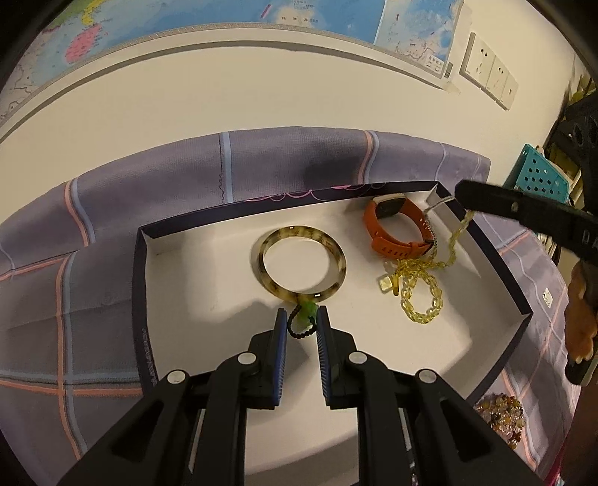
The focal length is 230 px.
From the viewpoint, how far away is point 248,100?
0.579 ft

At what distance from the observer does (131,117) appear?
0.443ft

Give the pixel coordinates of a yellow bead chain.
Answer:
(421,290)

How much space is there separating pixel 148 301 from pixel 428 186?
0.28 m

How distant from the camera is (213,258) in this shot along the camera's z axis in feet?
0.51

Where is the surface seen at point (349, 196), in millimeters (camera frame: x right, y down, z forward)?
(43, -53, 189)

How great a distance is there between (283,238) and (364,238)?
68 mm

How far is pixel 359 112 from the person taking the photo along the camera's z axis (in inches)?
8.91

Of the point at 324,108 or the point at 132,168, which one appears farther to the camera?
the point at 324,108

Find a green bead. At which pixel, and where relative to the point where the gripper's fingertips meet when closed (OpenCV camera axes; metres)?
(304, 322), offset (0.003, 0.004, 0.003)

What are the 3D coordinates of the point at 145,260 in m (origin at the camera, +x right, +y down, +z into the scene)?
(-0.102, 0.001, 0.127)

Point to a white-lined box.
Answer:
[139, 284]

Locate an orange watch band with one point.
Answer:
[396, 232]

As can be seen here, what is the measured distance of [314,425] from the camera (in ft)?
0.34

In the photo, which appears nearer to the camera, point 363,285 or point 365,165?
point 363,285

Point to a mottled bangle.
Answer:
(301, 264)

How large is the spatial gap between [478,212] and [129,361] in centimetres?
23.5

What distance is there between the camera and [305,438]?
0.322ft

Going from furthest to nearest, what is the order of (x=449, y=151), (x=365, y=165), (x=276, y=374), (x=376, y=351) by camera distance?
1. (x=449, y=151)
2. (x=365, y=165)
3. (x=376, y=351)
4. (x=276, y=374)

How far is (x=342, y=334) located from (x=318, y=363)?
42 mm

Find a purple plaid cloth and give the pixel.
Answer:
(112, 224)

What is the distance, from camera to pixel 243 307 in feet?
0.46

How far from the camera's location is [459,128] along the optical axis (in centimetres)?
29.1
